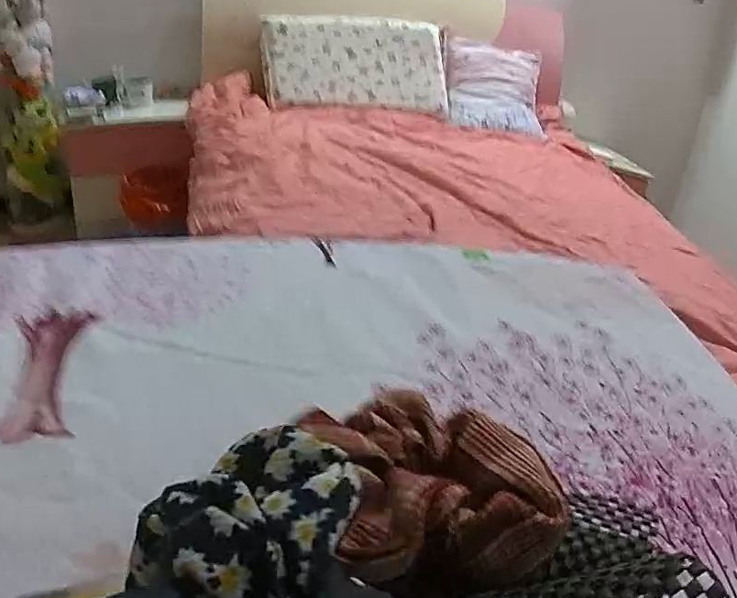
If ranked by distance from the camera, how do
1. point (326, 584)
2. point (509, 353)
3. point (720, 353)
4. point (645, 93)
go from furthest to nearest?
point (645, 93) → point (720, 353) → point (509, 353) → point (326, 584)

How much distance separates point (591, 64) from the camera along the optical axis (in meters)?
2.404

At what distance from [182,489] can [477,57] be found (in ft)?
7.496

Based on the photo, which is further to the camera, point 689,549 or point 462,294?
point 462,294

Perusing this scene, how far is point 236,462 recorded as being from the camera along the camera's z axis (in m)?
0.116

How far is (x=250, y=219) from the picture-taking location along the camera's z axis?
106.1 centimetres

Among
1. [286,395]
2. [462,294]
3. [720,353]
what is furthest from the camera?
[720,353]

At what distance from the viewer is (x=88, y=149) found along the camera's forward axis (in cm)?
169.6

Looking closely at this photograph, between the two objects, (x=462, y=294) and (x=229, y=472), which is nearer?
(x=229, y=472)

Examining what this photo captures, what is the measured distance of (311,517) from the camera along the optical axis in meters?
0.103

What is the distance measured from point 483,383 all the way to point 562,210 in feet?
4.270

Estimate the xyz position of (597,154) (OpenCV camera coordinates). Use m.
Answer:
(1.037, -0.677, 2.343)

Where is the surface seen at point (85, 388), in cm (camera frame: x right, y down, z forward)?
(-12.3, 3.7, 22.3)

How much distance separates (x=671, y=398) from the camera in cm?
30.5

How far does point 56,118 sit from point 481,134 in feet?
4.850

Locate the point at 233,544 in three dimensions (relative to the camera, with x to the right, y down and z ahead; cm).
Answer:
(-2.4, 4.4, 9.3)

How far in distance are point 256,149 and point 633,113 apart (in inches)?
84.99

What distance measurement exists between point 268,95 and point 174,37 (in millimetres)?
499

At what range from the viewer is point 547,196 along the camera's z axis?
153.7 centimetres

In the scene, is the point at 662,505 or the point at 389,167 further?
the point at 389,167

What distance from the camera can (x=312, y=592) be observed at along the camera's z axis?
9.1cm

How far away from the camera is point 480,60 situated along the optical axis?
6.886ft

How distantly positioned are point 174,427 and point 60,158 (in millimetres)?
1956
